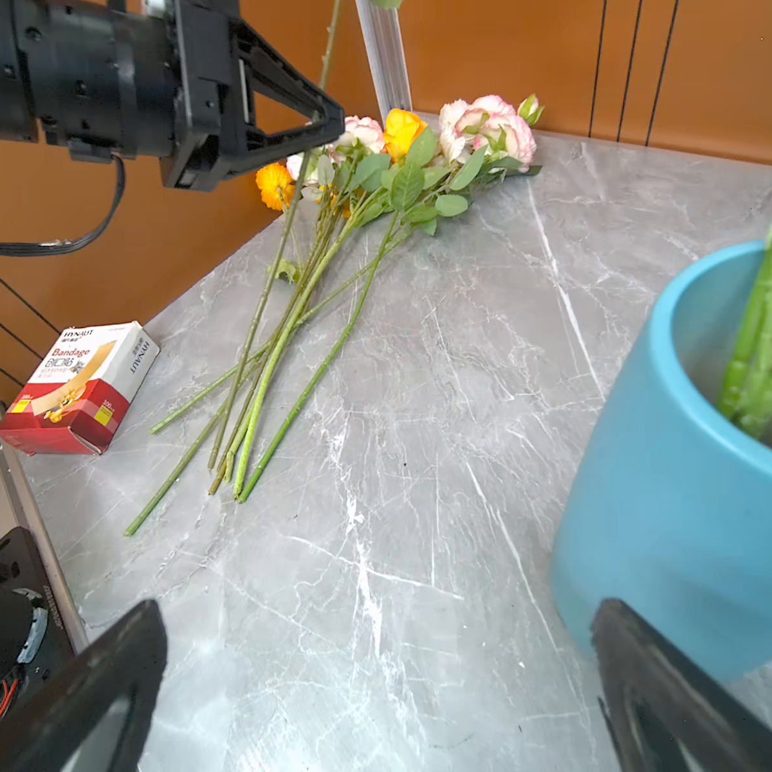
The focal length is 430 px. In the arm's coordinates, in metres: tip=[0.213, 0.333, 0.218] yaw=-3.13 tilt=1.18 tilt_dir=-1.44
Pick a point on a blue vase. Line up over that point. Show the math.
Blue vase: pixel (742, 540)
Going straight down, the gripper lands at: (468, 706)
Offset right in the image: about 0.084 m
Offset up in the image: about 0.014 m
Image right, in the arm's axes = (cos(yaw), sin(yaw)) = (cos(-3.13), sin(-3.13)) = (-1.000, -0.012)
Image up, in the arm's axes = (-sin(yaw), cos(yaw)) = (0.012, -1.000)
Move = offset right * image right + offset up * image up = 0.084 * (-1.000, -0.012) + 0.014 * (0.012, -1.000) = (-0.084, -0.015) m
Goal = tip + move = (0.213, 0.333) + (-0.084, -0.015) = (0.129, 0.318) m
Distance to move = sqrt((-0.084)^2 + (-0.015)^2) = 0.085 m
Already lined up (within 0.02 m)? 0.085 >= 0.02, so no
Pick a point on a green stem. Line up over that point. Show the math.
Green stem: pixel (245, 489)
Going straight down, the gripper lands at: (468, 706)
Offset right in the image: about -0.167 m
Offset up in the image: about 0.145 m
Image right, in the arm's axes = (cos(yaw), sin(yaw)) = (cos(-3.13), sin(-3.13)) = (-1.000, -0.012)
Image up, in the arm's axes = (-sin(yaw), cos(yaw)) = (0.012, -1.000)
Move = offset right * image right + offset up * image up = -0.167 * (-1.000, -0.012) + 0.145 * (0.012, -1.000) = (0.169, -0.143) m
Goal = tip + move = (0.213, 0.333) + (0.169, -0.143) = (0.382, 0.190) m
Distance to move = sqrt(0.169^2 + (-0.143)^2) = 0.221 m
Already lined up (within 0.02 m)? 0.221 >= 0.02, so no
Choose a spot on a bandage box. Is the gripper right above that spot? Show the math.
Bandage box: pixel (65, 413)
Going straight down, the gripper lands at: (468, 706)
Offset right in the image: about -0.354 m
Offset up in the image: about 0.222 m
Image right, in the arm's axes = (cos(yaw), sin(yaw)) = (cos(-3.13), sin(-3.13)) = (-1.000, -0.012)
Image up, in the arm's axes = (-sin(yaw), cos(yaw)) = (0.012, -1.000)
Move = offset right * image right + offset up * image up = -0.354 * (-1.000, -0.012) + 0.222 * (0.012, -1.000) = (0.357, -0.218) m
Goal = tip + move = (0.213, 0.333) + (0.357, -0.218) = (0.570, 0.115) m
Distance to move = sqrt(0.357^2 + (-0.218)^2) = 0.418 m
Lined up (within 0.02 m)? 0.418 >= 0.02, so no
